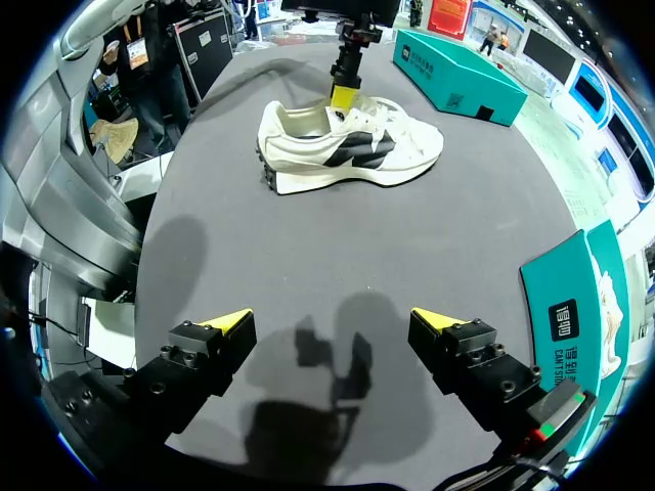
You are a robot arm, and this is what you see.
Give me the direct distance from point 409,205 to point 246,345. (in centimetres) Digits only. 27.8
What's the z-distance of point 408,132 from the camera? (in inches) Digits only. 10.8
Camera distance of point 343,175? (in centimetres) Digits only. 29.5
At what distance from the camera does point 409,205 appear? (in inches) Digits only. 11.8
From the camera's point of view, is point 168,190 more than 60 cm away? nope
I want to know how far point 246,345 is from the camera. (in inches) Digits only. 3.5
